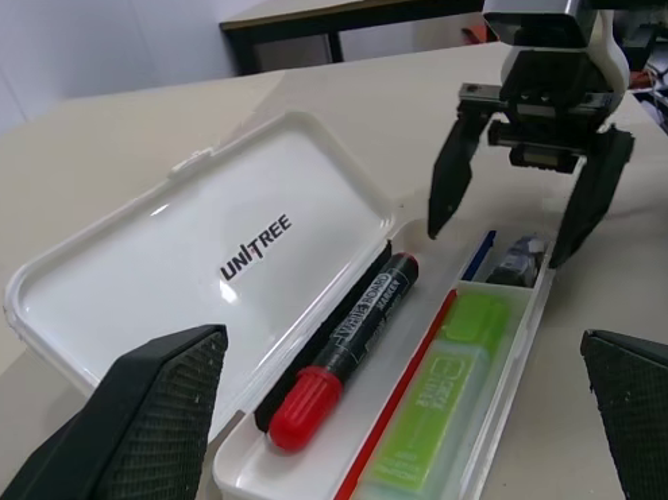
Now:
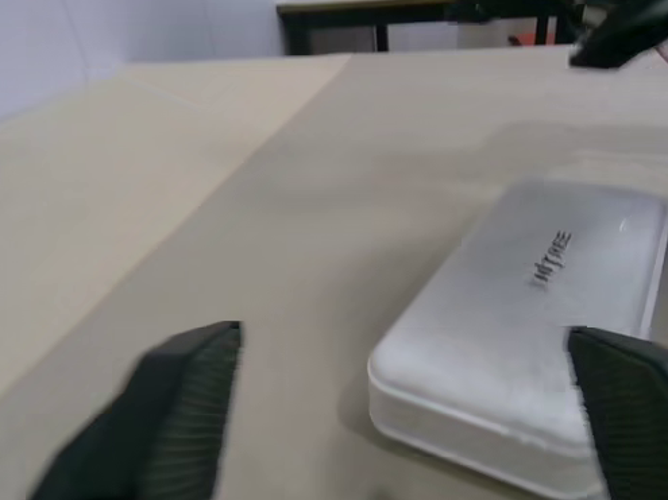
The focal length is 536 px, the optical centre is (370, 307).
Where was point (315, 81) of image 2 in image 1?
[251, 102]
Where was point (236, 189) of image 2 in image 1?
hidden
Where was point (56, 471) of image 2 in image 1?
on the gripper
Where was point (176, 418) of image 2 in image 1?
on the gripper
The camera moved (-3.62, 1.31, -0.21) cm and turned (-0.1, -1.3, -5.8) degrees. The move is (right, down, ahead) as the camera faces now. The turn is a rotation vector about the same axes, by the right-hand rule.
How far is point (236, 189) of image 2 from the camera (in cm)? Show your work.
Match in image 1: hidden, so can't triangulate
Estimated depth ~ 39.0 cm
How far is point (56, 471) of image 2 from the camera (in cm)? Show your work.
Match in image 1: it moves with the camera, so can't triangulate
Estimated depth ~ 6.3 cm
